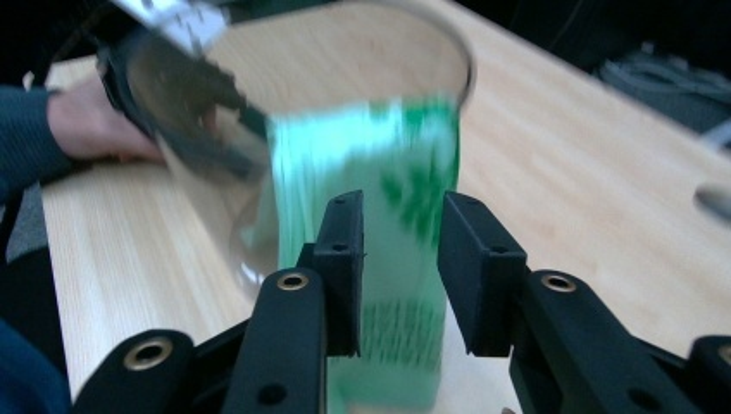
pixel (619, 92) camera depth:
159.7 centimeters.
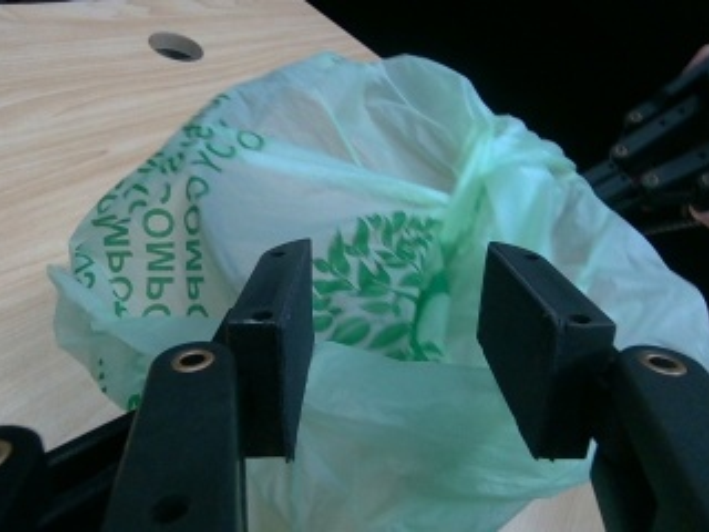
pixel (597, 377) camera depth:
7.5 centimeters.
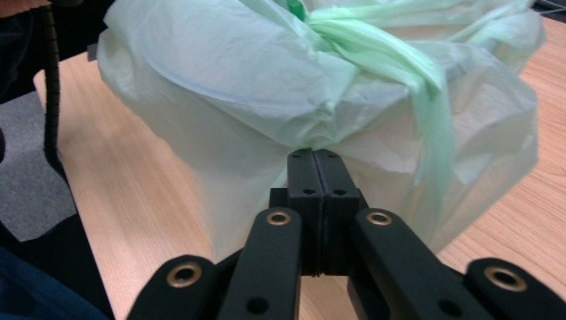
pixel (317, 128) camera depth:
11.4 centimeters.
